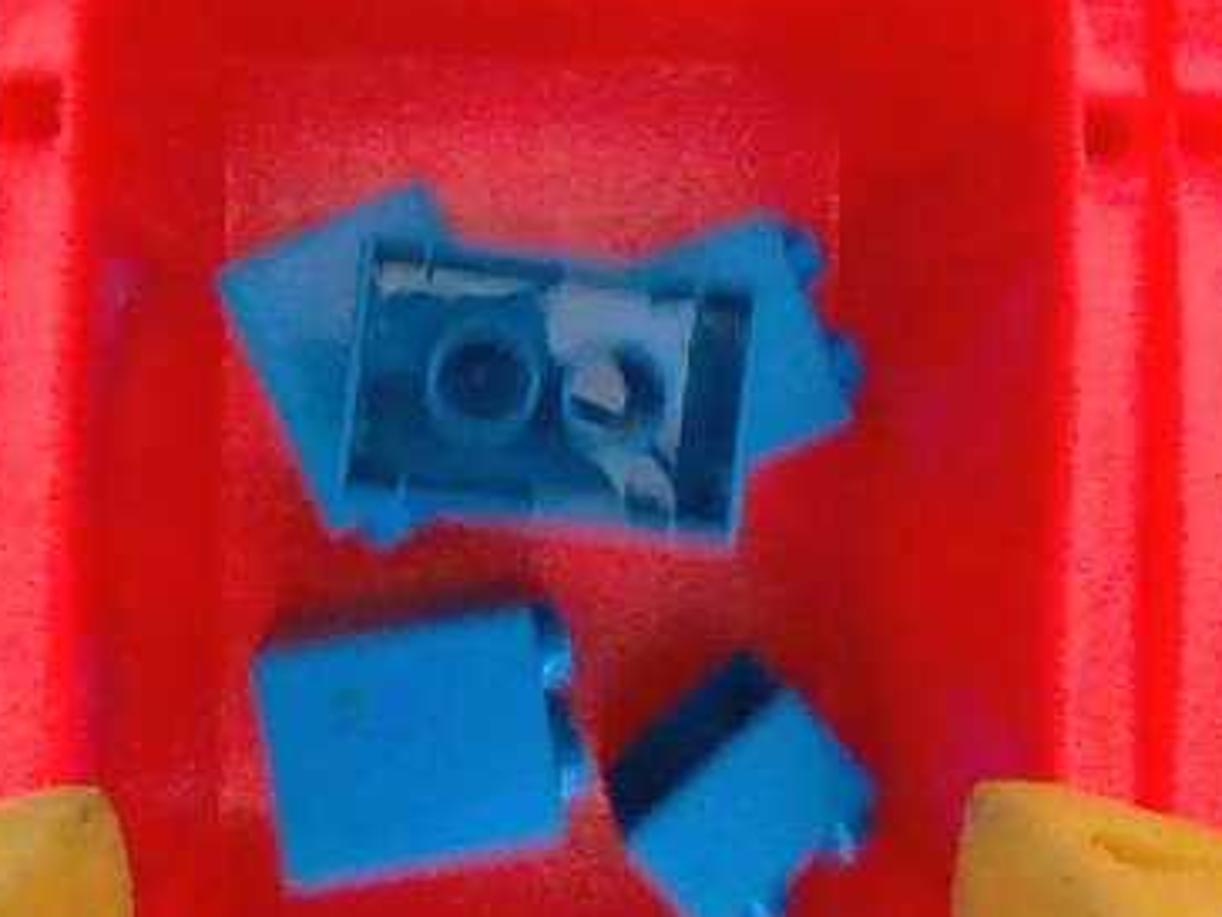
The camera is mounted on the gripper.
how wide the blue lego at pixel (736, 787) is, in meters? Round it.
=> Probably around 0.03 meters.
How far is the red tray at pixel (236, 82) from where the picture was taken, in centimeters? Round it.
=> It's about 20 centimeters away.
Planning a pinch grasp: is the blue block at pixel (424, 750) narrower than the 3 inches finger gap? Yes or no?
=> yes
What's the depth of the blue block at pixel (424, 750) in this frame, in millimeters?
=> I'd say 175 millimeters.
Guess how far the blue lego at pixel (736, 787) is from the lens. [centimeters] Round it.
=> Roughly 18 centimeters from the viewpoint.
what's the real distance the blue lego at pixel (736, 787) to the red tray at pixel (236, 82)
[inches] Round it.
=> ~5 inches
